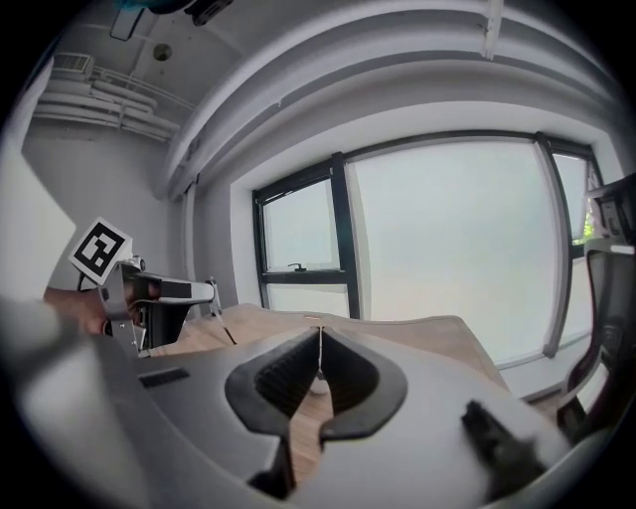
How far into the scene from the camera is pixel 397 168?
89.3cm

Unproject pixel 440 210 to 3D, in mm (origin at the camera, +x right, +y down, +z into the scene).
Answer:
(764, -275, 779)

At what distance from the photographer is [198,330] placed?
0.613 m

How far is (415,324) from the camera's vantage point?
50.9 cm

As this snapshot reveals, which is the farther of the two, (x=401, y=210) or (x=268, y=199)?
(x=268, y=199)

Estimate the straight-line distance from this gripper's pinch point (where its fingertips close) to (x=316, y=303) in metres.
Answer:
1.168

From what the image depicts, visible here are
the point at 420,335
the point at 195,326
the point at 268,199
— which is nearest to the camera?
the point at 420,335

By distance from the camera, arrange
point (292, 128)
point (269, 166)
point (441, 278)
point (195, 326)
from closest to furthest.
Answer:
1. point (195, 326)
2. point (441, 278)
3. point (292, 128)
4. point (269, 166)

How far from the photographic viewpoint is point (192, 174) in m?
1.124

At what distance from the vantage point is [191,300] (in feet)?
0.498

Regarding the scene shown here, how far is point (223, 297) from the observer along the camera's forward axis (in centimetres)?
129.8

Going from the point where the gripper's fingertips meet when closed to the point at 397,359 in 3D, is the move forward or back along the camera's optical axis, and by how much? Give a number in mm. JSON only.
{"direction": "back", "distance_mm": 45}

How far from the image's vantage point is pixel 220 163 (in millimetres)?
1193

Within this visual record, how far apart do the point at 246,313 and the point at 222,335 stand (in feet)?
0.995

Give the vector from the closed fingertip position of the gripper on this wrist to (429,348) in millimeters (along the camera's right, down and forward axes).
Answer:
(344, 238, 247)

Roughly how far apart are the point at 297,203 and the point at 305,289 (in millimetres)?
756

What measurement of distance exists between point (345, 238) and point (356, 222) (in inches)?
6.19

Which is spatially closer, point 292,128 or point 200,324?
point 200,324

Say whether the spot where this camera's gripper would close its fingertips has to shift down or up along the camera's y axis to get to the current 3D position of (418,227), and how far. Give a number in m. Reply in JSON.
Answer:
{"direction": "up", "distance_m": 0.224}

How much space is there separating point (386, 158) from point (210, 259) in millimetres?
1886

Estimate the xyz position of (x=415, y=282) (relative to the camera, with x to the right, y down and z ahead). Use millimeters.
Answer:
(624, 190, 871)

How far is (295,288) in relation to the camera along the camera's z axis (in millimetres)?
1311

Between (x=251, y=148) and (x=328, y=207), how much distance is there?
84.6 cm

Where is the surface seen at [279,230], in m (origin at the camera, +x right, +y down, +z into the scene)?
(-0.380, -0.223, 1.378)

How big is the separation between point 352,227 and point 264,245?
0.908 meters

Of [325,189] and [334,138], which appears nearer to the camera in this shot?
[334,138]

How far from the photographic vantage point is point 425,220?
2.720ft
